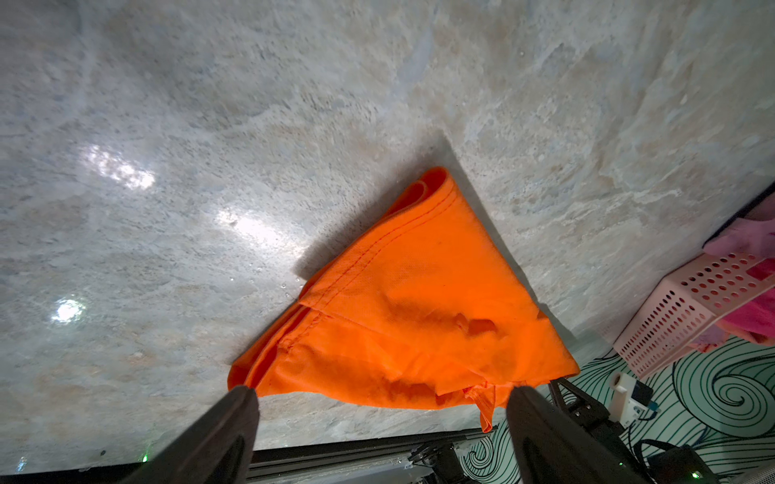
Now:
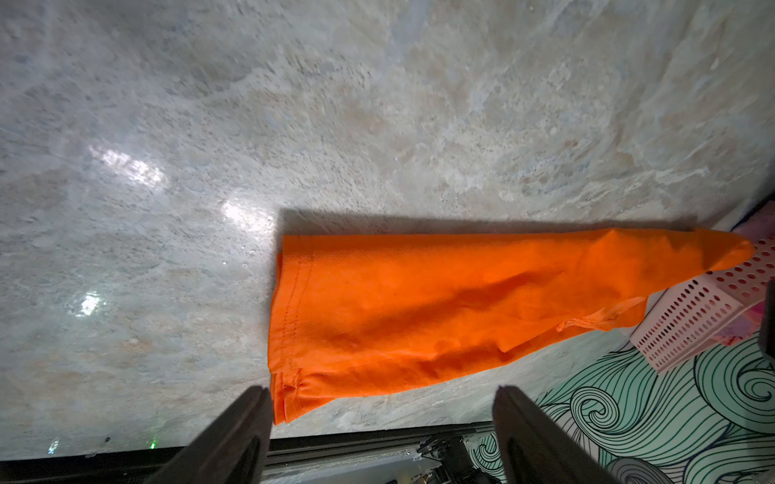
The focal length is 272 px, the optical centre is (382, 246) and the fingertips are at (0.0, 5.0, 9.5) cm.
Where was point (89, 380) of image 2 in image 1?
[91, 393]
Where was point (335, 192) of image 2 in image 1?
[340, 213]
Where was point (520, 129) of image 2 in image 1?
[510, 156]
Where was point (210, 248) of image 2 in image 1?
[219, 265]
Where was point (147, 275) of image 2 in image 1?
[156, 291]
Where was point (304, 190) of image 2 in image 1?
[311, 211]
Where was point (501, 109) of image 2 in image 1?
[493, 138]
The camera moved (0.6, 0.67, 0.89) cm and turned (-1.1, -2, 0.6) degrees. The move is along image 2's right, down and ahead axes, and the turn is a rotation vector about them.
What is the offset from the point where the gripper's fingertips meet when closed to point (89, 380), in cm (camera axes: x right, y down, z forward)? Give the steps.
Same point in image 1: (91, 393)
Lens distortion: small
With the camera's turn undone = (91, 393) rotated by (1.1, 2, -0.6) degrees = (115, 384)
Disparity in x = 115 - 89 = 26 px
Pixels from centre = 115 - 382 = -267 px
Depth = (focal length * move right - pixels from centre * move ahead) / disparity = (272 * 0.6 - (-267) * 0.89) / 26 = (163.2 - (-237.63)) / 26 = 400.83 / 26 = 15.4 cm
Right of the camera: about -16.7 cm
Down from the camera: about 7.1 cm
From the fingertips = (right, down, depth) - fingertips = (-16.7, 7.1, 15.4) - (0.0, 5.0, 9.5) = (-16.7, 2.1, 5.9) cm
Between the fingers? no
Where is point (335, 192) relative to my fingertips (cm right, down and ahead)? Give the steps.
Same point in image 1: (340, 213)
Lens distortion: small
With the camera's turn undone = (340, 213) rotated by (1.1, 2, -0.6) degrees = (349, 208)
Disparity in y = 208 - 192 = 16 px
Pixels from centre = 208 - 246 = -38 px
Depth = (focal length * move down - pixels from centre * move ahead) / disparity = (272 * 0.67 - (-38) * 0.89) / 16 = (182.24 - (-33.82)) / 16 = 216.06 / 16 = 13.5 cm
Right of the camera: about -2.3 cm
Down from the camera: about -2.5 cm
From the fingertips = (right, down, depth) - fingertips = (-2.3, -2.5, 13.5) - (0.0, 5.0, 9.5) = (-2.3, -7.5, 4.0) cm
Between the fingers? no
